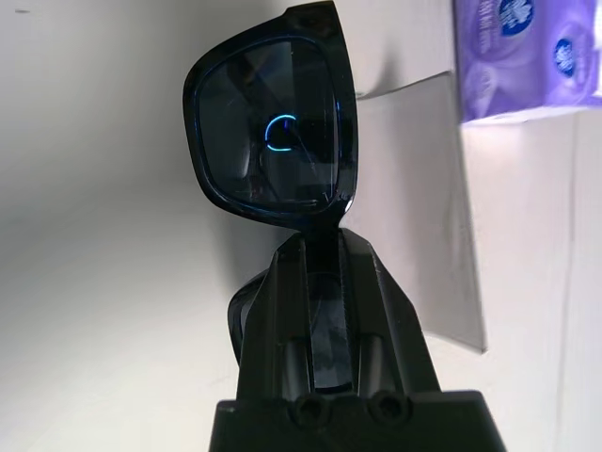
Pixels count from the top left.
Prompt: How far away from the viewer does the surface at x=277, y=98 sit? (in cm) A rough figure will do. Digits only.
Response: 11

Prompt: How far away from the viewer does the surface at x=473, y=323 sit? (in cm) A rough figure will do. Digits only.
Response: 19

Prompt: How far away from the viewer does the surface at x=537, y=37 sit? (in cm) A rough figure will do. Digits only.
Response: 22

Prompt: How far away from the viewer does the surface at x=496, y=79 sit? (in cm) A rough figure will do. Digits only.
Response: 24

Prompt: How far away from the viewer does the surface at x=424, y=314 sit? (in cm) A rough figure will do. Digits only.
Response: 22

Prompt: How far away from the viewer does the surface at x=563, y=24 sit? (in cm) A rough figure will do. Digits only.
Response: 21

